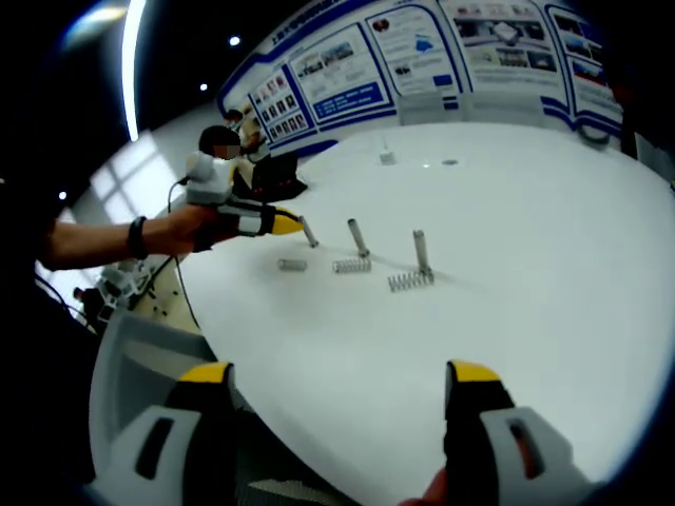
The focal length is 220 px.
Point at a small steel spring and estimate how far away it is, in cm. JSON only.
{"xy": [354, 264], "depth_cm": 29.3}
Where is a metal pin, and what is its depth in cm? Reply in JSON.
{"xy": [352, 224], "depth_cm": 27.5}
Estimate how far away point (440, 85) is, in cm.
138.3
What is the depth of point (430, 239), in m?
0.28
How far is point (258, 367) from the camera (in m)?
0.23
